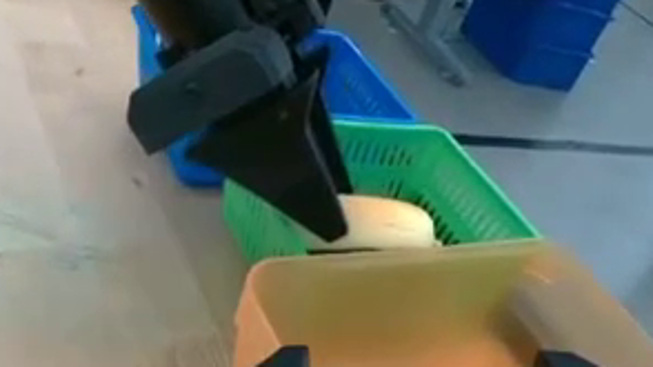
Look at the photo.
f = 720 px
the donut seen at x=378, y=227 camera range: 32 centimeters.
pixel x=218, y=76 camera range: 24 centimeters.
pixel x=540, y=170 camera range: 263 centimeters.
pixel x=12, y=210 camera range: 35 centimeters.
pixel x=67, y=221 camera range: 35 centimeters.
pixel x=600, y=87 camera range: 359 centimeters.
